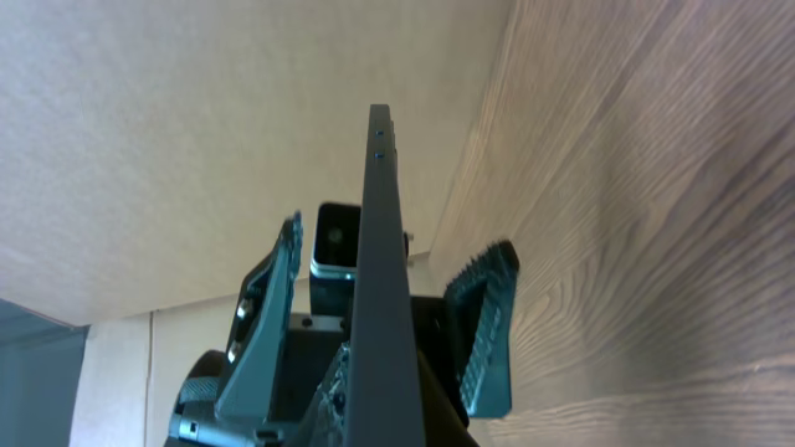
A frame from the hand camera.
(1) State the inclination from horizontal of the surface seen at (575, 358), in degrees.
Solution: 0
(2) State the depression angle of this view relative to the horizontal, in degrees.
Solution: 12
